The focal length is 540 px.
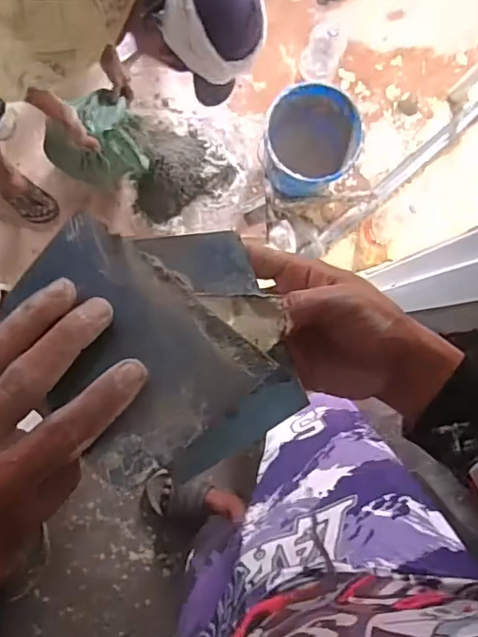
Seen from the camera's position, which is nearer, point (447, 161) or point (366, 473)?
point (366, 473)

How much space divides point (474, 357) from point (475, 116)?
2.566ft

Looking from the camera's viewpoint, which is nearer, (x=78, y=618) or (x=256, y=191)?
(x=78, y=618)

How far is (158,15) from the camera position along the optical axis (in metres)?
0.863

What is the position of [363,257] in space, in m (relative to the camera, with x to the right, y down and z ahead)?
(0.370, -0.181, 1.627)

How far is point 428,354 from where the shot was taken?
35.1 centimetres

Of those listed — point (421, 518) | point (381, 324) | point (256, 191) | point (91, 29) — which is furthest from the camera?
point (256, 191)

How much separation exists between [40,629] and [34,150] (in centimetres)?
129.0

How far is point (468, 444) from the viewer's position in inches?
14.12

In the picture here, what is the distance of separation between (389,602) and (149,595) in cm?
109.3

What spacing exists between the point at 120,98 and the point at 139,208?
33.2 cm

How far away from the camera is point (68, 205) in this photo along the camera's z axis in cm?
160.1

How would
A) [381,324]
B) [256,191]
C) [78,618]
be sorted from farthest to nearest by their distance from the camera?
[256,191] > [78,618] > [381,324]

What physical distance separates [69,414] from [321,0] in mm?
1826

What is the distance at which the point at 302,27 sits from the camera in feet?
5.363

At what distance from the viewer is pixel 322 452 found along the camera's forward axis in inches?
27.88

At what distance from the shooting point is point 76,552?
1262 millimetres

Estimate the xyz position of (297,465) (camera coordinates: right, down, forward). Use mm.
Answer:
(76, 194, 714)

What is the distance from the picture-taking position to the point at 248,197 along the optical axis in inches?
63.61

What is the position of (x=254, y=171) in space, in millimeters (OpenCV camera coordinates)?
(45, -438, 1625)

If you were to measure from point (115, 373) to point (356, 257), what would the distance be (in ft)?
4.744

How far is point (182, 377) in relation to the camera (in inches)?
10.78

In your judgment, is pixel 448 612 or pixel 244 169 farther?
pixel 244 169
